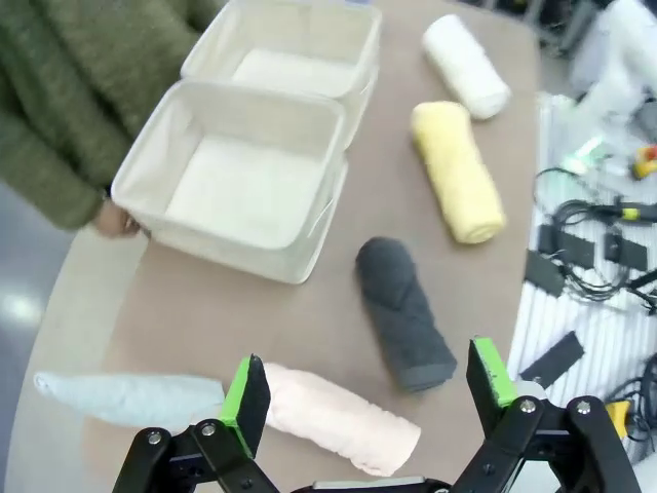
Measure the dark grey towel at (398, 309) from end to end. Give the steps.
True size: about 20.4 cm
Opposite edges: (369, 241), (431, 386)
Apparent size = sqrt((431 - 369)^2 + (386 - 241)^2) = 158 px
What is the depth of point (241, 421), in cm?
10.8
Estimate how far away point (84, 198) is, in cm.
55.8
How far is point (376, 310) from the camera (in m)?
0.47
